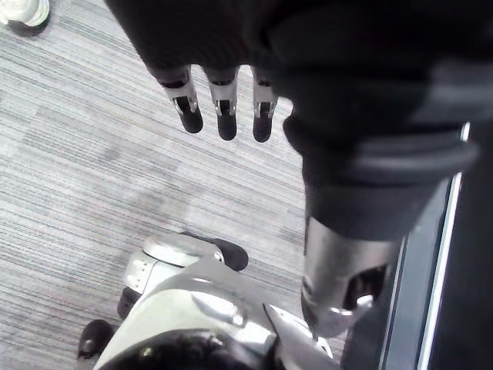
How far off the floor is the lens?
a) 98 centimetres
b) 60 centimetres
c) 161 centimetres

b)

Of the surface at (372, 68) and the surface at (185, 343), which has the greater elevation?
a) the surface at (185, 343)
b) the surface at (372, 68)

b)

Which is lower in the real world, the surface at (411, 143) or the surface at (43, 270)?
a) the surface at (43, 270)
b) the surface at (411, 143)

a)

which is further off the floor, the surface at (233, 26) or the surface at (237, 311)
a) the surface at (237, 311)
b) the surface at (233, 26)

b)

